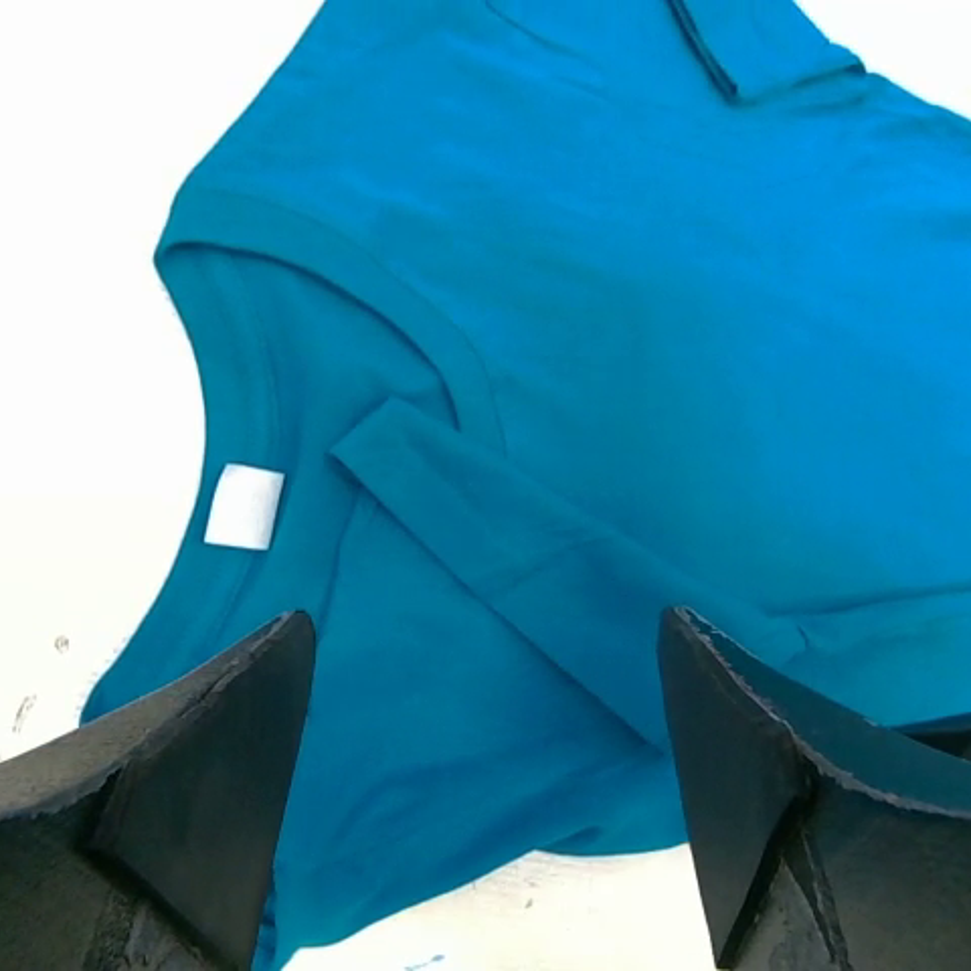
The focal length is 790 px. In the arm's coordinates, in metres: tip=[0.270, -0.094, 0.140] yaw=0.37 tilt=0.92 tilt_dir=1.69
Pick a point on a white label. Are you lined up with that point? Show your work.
White label: at (245, 500)
Going straight down, the gripper lands at: (386, 576)
Offset right in the picture ≈ -0.045 m
Offset up in the picture ≈ 0.025 m
Picture right, in the arm's axes = (cos(yaw), sin(yaw)) = (cos(0.37), sin(0.37)) = (0.932, 0.362)
Picture up, in the arm's axes = (-sin(yaw), cos(yaw)) = (-0.362, 0.932)
Move = offset right × picture right + offset up × picture up = -0.045 × (0.932, 0.362) + 0.025 × (-0.362, 0.932) = (-0.051, 0.007) m
New position = tip + move = (0.270, -0.094) + (-0.051, 0.007) = (0.219, -0.087) m
Length of the move = √((-0.051)² + 0.007²) = 0.051 m
Lined up (within 0.02 m)? 0.051 ≥ 0.02, so no
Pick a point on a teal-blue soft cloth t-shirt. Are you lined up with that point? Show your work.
Teal-blue soft cloth t-shirt: at (605, 312)
Going straight down, the gripper lands at: (386, 576)
Offset right in the picture ≈ 0.082 m
Offset up in the picture ≈ 0.098 m
Picture right, in the arm's axes = (cos(yaw), sin(yaw)) = (cos(0.37), sin(0.37)) = (0.932, 0.362)
Picture up, in the arm's axes = (-sin(yaw), cos(yaw)) = (-0.362, 0.932)
Move = offset right × picture right + offset up × picture up = 0.082 × (0.932, 0.362) + 0.098 × (-0.362, 0.932) = (0.041, 0.121) m
New position = tip + move = (0.270, -0.094) + (0.041, 0.121) = (0.311, 0.027) m
Length of the move = √(0.041² + 0.121²) = 0.128 m
Lined up (within 0.02 m)? 0.128 ≥ 0.02, so no
